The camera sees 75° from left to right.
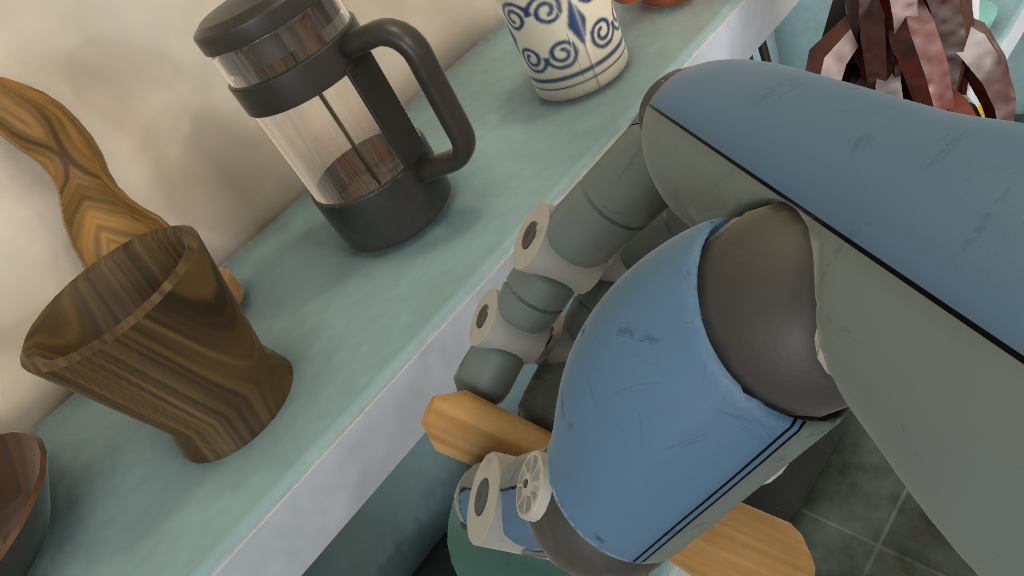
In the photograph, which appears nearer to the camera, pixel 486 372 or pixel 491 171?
pixel 486 372

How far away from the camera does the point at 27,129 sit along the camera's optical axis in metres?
0.40

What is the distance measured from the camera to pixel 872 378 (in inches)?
3.55

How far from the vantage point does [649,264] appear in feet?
0.42

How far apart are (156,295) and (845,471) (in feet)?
3.46

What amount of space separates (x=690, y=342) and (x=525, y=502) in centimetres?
6.9

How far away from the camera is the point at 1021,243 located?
7.7 centimetres

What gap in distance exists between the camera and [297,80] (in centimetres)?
38.2

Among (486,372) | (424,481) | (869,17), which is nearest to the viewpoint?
(486,372)

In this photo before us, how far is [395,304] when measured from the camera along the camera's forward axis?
414 mm

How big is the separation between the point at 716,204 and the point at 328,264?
0.39 m

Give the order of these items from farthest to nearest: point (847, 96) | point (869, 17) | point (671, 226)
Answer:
point (869, 17) > point (671, 226) > point (847, 96)

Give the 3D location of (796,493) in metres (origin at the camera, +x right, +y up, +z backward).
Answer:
(0.427, -0.308, -1.007)

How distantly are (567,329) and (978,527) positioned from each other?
0.20 m

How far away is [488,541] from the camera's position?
20.5 cm

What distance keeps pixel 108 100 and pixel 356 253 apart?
0.685ft

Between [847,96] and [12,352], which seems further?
[12,352]

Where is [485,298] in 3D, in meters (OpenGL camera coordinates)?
(-0.011, -0.004, -0.272)

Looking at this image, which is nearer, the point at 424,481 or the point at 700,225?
the point at 700,225

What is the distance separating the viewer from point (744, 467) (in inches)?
4.85

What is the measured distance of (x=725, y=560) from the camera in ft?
0.89

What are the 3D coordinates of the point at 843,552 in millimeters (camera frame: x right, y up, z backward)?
(482, -385, -977)

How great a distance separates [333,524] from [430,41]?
18.32 inches
